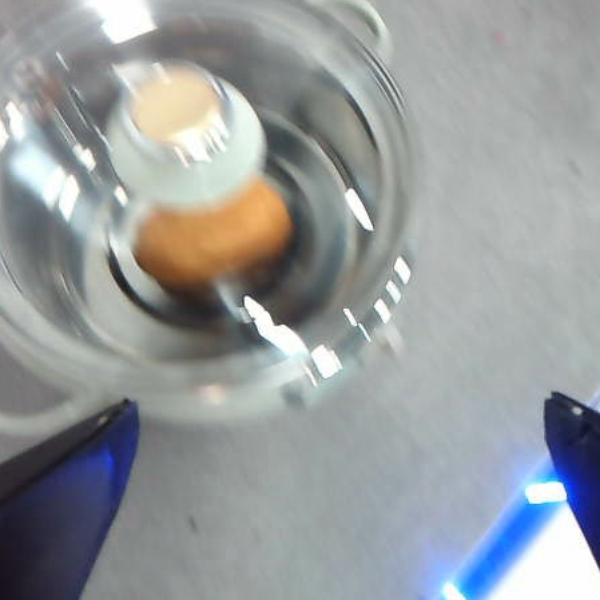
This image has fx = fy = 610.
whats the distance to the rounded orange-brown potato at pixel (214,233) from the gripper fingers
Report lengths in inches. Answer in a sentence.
From the fingertips, the distance to the rounded orange-brown potato at pixel (214,233) comes to 9.8 inches.
